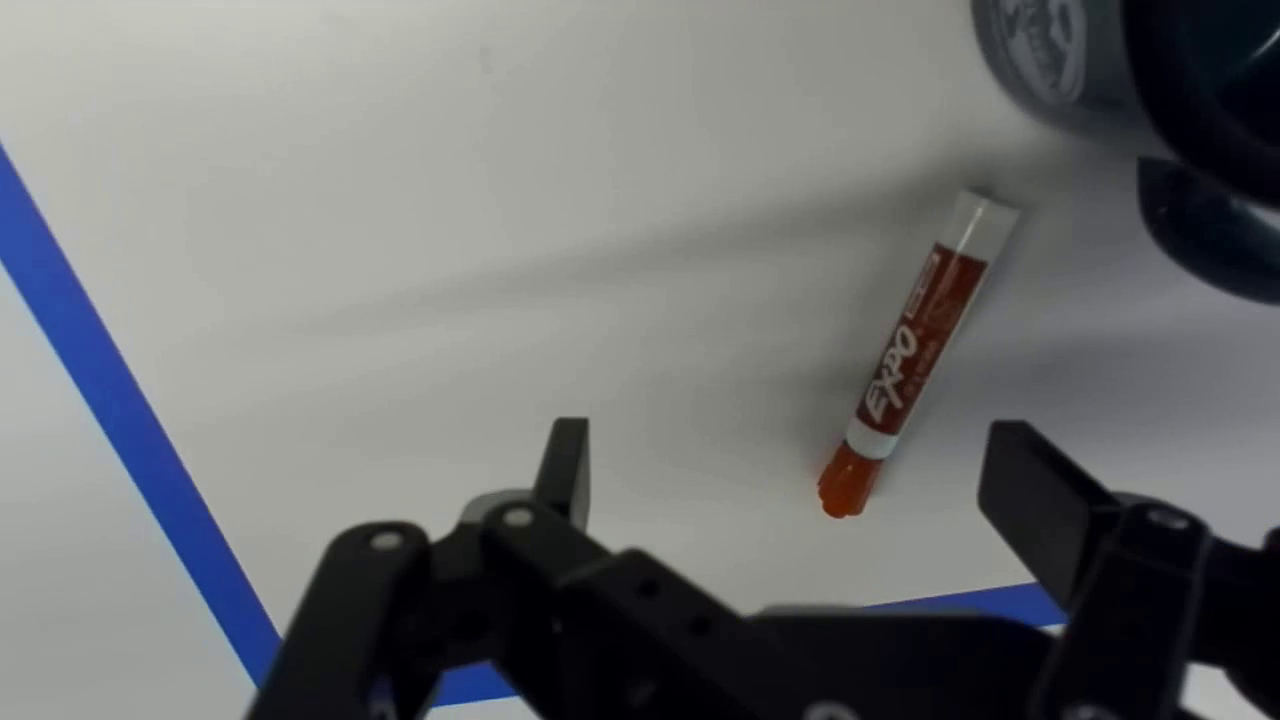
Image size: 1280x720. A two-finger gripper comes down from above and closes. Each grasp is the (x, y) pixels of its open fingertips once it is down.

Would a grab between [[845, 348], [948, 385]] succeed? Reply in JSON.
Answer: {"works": true}

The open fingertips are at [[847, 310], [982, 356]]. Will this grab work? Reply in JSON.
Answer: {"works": true}

